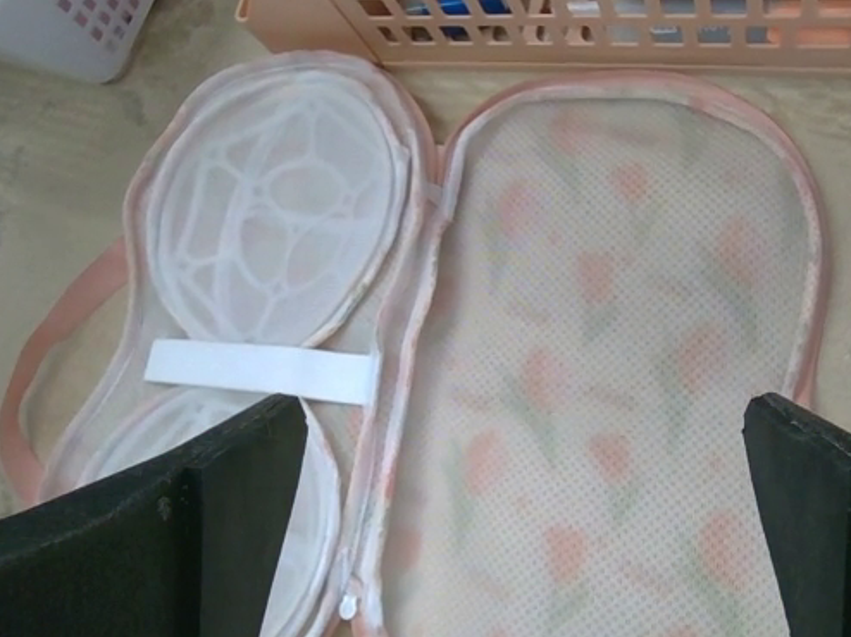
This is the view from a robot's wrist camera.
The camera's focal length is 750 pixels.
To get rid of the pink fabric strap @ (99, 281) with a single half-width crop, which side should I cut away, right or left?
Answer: left
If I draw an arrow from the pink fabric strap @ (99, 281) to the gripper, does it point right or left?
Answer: right
